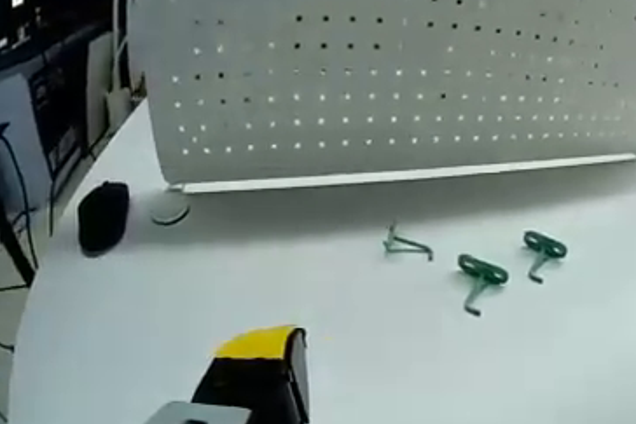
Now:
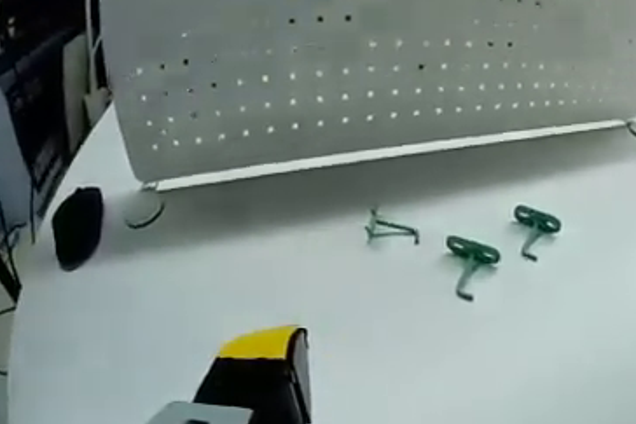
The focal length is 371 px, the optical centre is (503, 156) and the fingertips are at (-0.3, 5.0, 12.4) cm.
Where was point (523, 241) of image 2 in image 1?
[531, 264]
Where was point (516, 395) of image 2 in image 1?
[515, 405]
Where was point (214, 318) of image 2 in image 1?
[229, 318]
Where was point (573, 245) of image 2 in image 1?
[580, 270]
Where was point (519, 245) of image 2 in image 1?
[527, 267]
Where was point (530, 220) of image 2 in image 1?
[538, 245]
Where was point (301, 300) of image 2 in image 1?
[317, 306]
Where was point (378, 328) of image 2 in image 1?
[388, 337]
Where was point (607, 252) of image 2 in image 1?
[611, 278]
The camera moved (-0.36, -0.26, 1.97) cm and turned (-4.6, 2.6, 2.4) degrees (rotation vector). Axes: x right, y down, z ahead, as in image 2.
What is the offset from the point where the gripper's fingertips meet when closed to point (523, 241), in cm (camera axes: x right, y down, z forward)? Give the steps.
Same point in image 1: (531, 264)
Lens distortion: too large to triangulate
Estimated depth ≈ 32.0 cm
Right of the camera ≈ 1.8 cm
Down from the camera ≈ 7.5 cm
From the fingertips = (right, down, depth) - fingertips = (1.8, 7.5, 32.0) - (-0.3, 5.0, 12.4) = (2.1, 2.5, 19.6) cm
Between the fingers? no
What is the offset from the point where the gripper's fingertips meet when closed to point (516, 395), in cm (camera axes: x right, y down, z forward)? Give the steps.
Same point in image 1: (515, 405)
Lens distortion: too large to triangulate
Estimated depth ≈ 19.4 cm
Right of the camera ≈ 0.8 cm
Down from the camera ≈ 14.7 cm
From the fingertips = (right, down, depth) - fingertips = (0.8, 14.7, 19.4) - (-0.3, 5.0, 12.4) = (1.1, 9.7, 7.0) cm
Between the fingers? no
